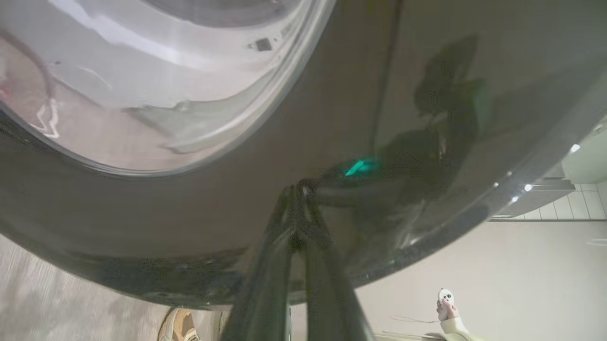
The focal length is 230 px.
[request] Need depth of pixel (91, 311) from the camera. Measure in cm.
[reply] 54.2 cm.
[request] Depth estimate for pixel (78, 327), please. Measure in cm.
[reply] 50.8 cm.
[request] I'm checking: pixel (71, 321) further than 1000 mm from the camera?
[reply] No.
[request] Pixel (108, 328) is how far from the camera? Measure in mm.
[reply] 580 mm.
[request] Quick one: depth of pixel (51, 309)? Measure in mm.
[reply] 458 mm.
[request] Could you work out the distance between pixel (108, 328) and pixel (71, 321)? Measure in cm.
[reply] 10.9 cm.
